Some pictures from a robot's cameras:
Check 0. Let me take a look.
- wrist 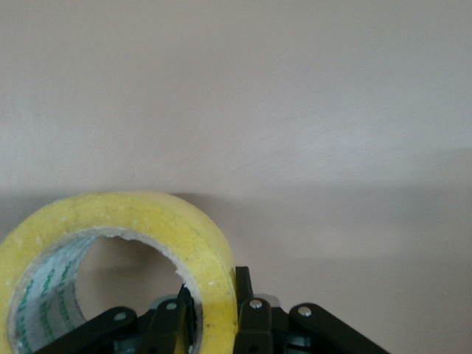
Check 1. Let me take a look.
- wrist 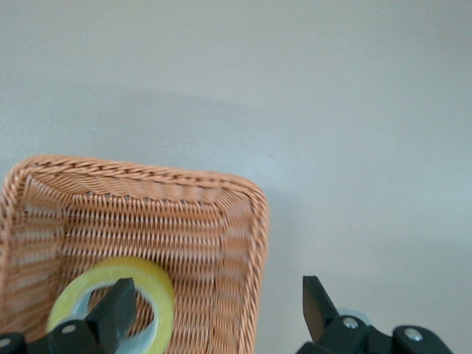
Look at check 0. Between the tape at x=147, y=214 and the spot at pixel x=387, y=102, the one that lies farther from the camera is the spot at pixel x=387, y=102.
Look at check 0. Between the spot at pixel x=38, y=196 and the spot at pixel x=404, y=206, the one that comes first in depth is the spot at pixel x=38, y=196.
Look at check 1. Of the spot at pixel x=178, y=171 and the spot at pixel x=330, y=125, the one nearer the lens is the spot at pixel x=178, y=171.
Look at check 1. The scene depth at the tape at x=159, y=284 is 285 mm.
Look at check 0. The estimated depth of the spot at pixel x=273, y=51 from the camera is 199 mm.
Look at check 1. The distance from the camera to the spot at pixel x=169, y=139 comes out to 328 mm.
